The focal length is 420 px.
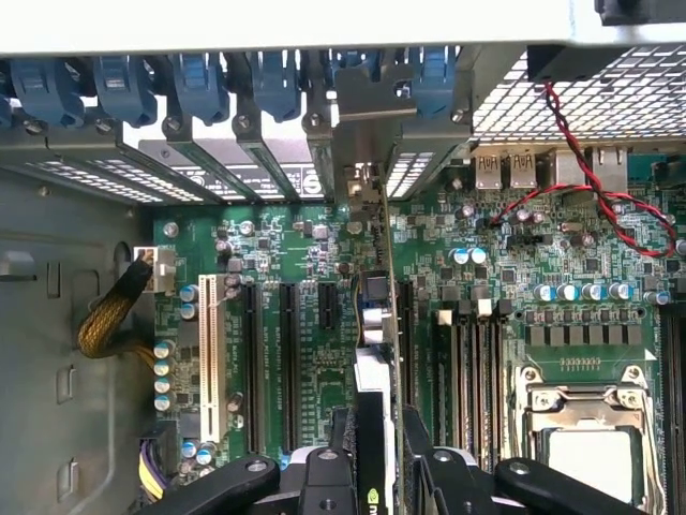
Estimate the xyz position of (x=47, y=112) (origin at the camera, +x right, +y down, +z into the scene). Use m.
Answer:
(-0.078, -0.040, 0.111)

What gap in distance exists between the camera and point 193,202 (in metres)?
0.222

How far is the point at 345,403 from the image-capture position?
0.229 metres

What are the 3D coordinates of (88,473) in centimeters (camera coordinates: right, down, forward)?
(-11.1, 9.3, 18.3)

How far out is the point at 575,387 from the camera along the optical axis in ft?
0.732

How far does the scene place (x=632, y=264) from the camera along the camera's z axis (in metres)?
0.227

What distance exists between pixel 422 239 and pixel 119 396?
0.574 feet

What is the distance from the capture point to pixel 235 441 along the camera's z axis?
0.748 feet

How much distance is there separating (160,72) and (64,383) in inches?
5.18

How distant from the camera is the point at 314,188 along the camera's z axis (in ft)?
0.679

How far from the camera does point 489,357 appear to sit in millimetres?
224

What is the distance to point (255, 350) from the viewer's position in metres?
0.224

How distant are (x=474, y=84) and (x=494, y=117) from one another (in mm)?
46

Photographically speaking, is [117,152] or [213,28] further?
[117,152]

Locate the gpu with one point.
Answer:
[373,322]

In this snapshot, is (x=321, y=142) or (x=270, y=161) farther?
(x=270, y=161)

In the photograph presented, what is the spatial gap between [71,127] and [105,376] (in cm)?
12.6

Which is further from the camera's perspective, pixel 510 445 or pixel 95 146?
pixel 510 445
